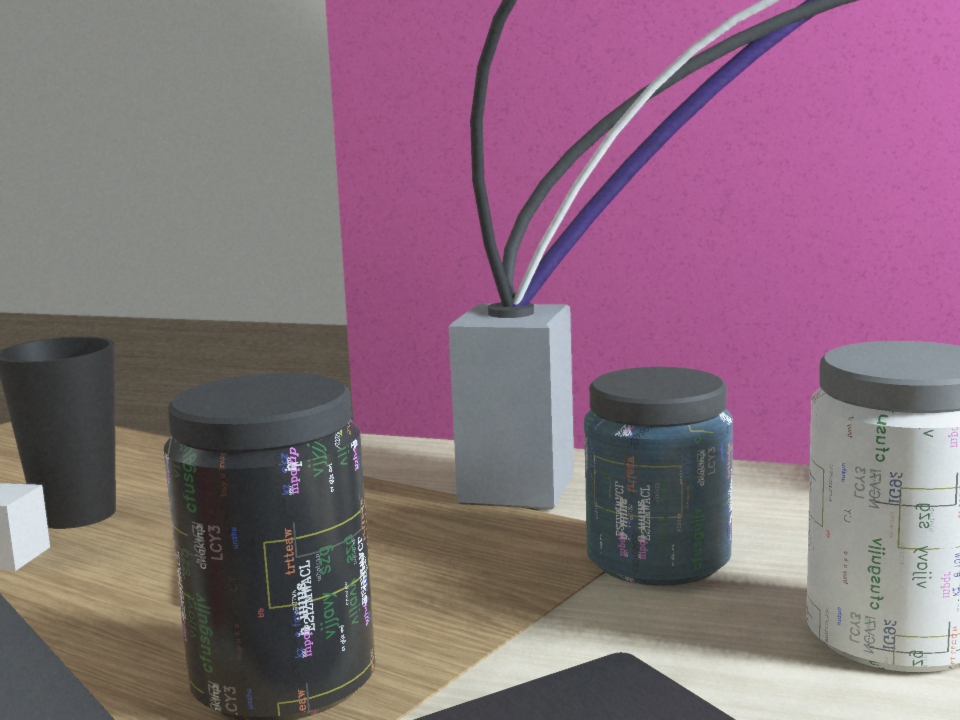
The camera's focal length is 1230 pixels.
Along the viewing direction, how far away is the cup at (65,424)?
764 mm

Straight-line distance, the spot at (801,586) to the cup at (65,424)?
449 mm

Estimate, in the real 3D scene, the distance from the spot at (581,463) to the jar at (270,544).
392 mm

